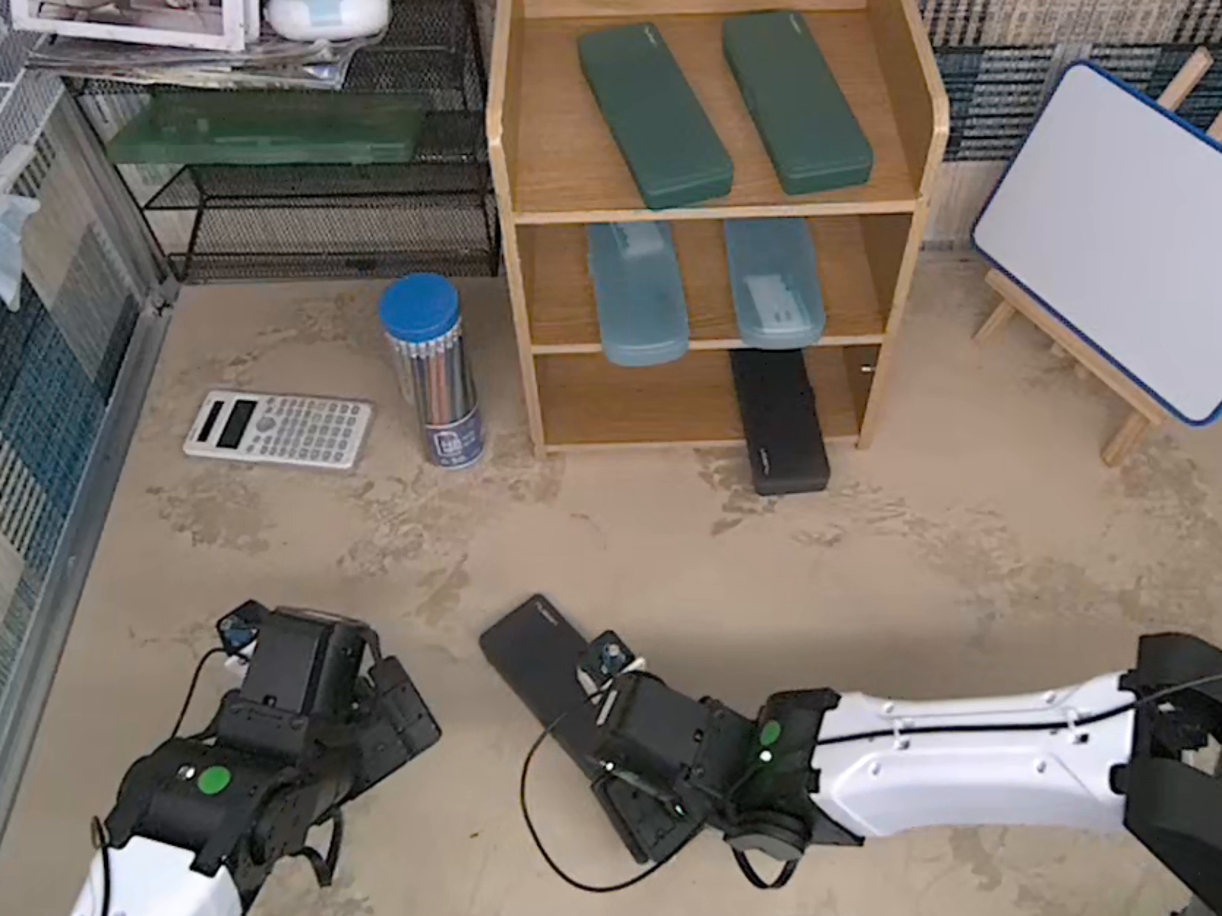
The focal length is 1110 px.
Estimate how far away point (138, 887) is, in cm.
51.4
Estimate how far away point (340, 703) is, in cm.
64.4
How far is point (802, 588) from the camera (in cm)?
99.2
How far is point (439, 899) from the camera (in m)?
0.828
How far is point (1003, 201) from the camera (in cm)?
110.5
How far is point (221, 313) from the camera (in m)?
1.211
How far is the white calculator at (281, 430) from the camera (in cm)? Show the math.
Opposite edges: (189, 424), (373, 436)
True size ≈ 18.1 cm
Size in pixels = √((373 - 189)² + (436 - 424)²) = 184 px
Depth = focal length × true size / size in pixels = 1110 × 18.1 / 184 = 109.2 cm
